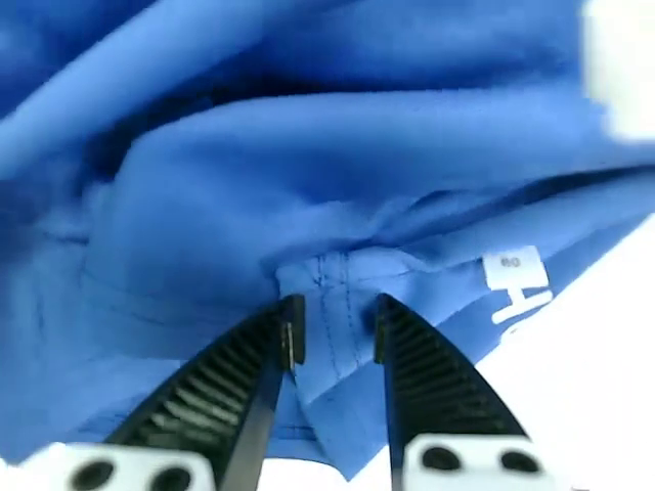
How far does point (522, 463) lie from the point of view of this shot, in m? Roughly 0.075 m from the viewpoint.
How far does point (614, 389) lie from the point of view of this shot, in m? Roughly 0.182 m from the viewpoint.
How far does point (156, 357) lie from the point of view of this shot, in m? Roughly 0.138 m from the viewpoint.
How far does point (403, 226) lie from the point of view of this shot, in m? Roughly 0.134 m from the viewpoint.
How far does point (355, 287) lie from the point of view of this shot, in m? Roughly 0.134 m from the viewpoint.
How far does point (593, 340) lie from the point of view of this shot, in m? Roughly 0.168 m from the viewpoint.
